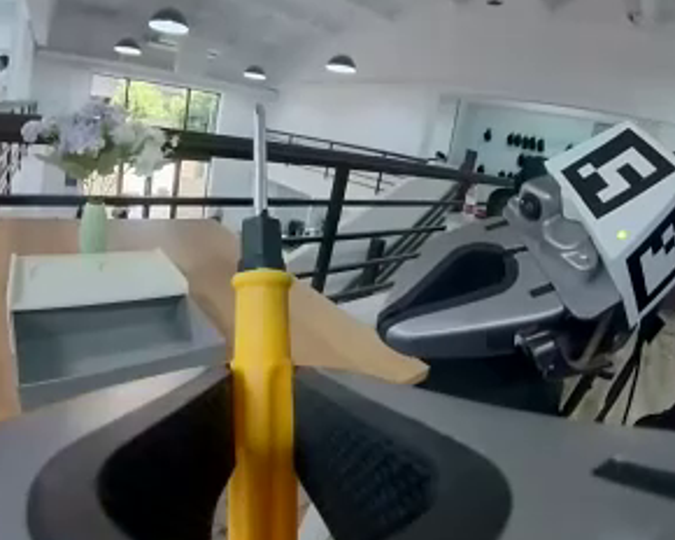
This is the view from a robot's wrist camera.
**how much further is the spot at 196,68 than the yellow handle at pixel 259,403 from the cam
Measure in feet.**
Something like 17.5 ft.

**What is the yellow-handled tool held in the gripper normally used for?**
Turning screws

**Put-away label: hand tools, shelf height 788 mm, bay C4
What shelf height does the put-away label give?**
The label gives a shelf height of 788 mm.

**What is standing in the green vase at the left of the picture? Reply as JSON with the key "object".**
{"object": "flowers"}

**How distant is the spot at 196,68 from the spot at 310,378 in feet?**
It's about 22.9 ft.

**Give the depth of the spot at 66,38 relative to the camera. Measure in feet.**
Roughly 13.1 ft from the viewpoint.

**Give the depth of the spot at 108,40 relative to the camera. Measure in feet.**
Estimated at 14.7 ft.

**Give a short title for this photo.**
Robot gripper holding a screwdriver

